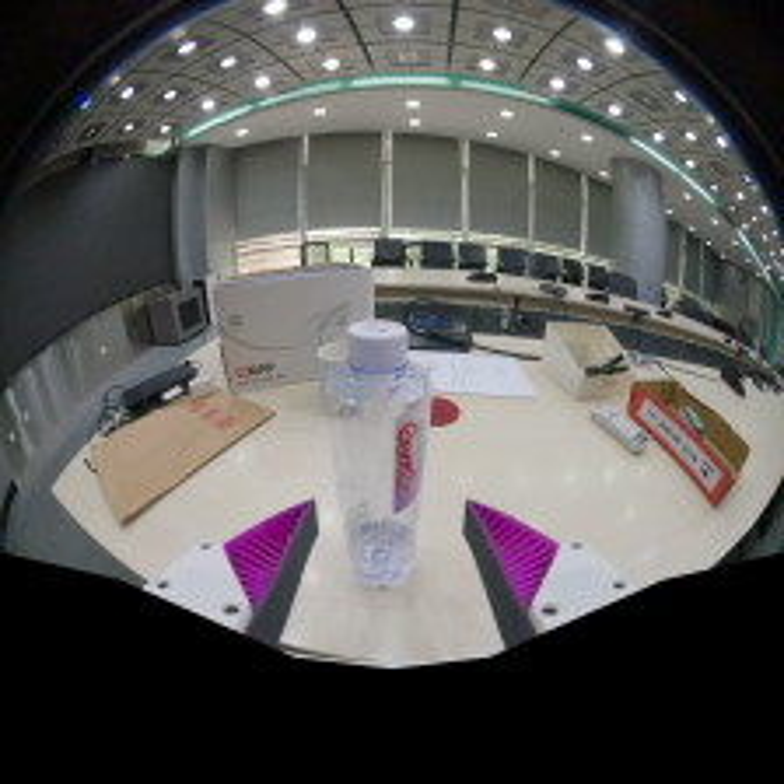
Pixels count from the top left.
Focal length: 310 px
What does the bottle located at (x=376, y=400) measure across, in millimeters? 52 millimeters
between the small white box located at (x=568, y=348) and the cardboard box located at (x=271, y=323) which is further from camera The small white box
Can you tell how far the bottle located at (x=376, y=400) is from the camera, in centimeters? 15 centimeters
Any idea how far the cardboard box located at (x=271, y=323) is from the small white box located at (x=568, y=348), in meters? 0.64 meters
